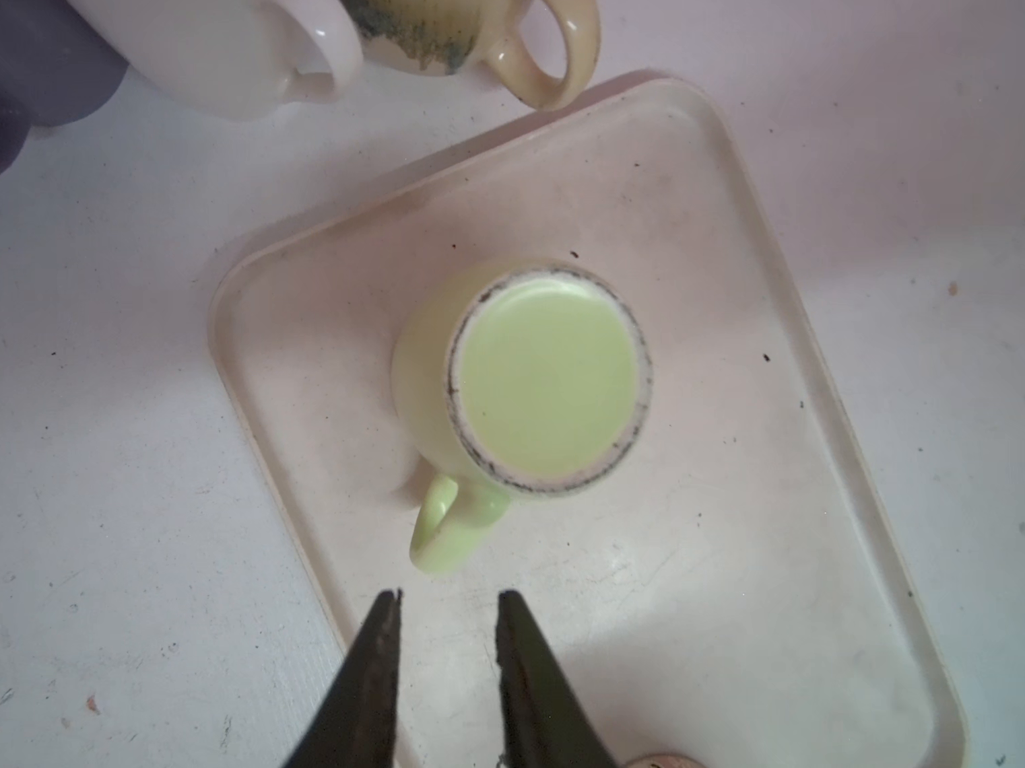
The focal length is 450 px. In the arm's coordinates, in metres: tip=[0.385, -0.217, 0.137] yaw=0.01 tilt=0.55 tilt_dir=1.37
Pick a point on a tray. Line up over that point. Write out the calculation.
Tray: at (716, 587)
Where the gripper would land: (411, 496)
Gap right in the picture ~ 0.158 m
Gap up in the picture ~ -0.049 m
Picture right, in the arm's axes = (cos(yaw), sin(yaw)) = (cos(0.01), sin(0.01)) = (1.000, 0.010)
Picture up, in the arm's axes = (-sin(yaw), cos(yaw)) = (-0.010, 1.000)
Move = gap right * picture right + gap up * picture up = 0.158 * (1.000, 0.010) + (-0.049) * (-0.010, 1.000) = (0.158, -0.047) m
Target = tip + move = (0.385, -0.217) + (0.158, -0.047) = (0.543, -0.264) m
Distance to move = sqrt(0.158**2 + (-0.047)**2) = 0.165 m
Lined up to begin with (within 0.02 m)? 0.165 >= 0.02, so no
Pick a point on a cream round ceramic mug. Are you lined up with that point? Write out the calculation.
Cream round ceramic mug: at (518, 363)
Where the gripper would land: (411, 496)
Gap right in the picture ~ 0.023 m
Gap up in the picture ~ 0.053 m
Picture right, in the arm's axes = (cos(yaw), sin(yaw)) = (cos(0.01), sin(0.01)) = (1.000, 0.010)
Picture up, in the arm's axes = (-sin(yaw), cos(yaw)) = (-0.010, 1.000)
Move = gap right * picture right + gap up * picture up = 0.023 * (1.000, 0.010) + 0.053 * (-0.010, 1.000) = (0.022, 0.053) m
Target = tip + move = (0.385, -0.217) + (0.022, 0.053) = (0.407, -0.164) m
Distance to move = sqrt(0.022**2 + 0.053**2) = 0.057 m
Lined up (within 0.02 m)? 0.057 >= 0.02, so no
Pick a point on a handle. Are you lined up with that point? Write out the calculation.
Handle: at (460, 515)
Where the gripper would land: (411, 496)
Gap right in the picture ~ 0.010 m
Gap up in the picture ~ 0.011 m, after correcting for the viewing angle (in raw pixels, the point is below the landing spot)
Picture right, in the arm's axes = (cos(yaw), sin(yaw)) = (cos(0.01), sin(0.01)) = (1.000, 0.010)
Picture up, in the arm's axes = (-sin(yaw), cos(yaw)) = (-0.010, 1.000)
Move = gap right * picture right + gap up * picture up = 0.010 * (1.000, 0.010) + 0.011 * (-0.010, 1.000) = (0.010, 0.011) m
Target = tip + move = (0.385, -0.217) + (0.010, 0.011) = (0.395, -0.206) m
Distance to move = sqrt(0.010**2 + 0.011**2) = 0.015 m
Lined up (within 0.02 m)? 0.015 < 0.02, so yes
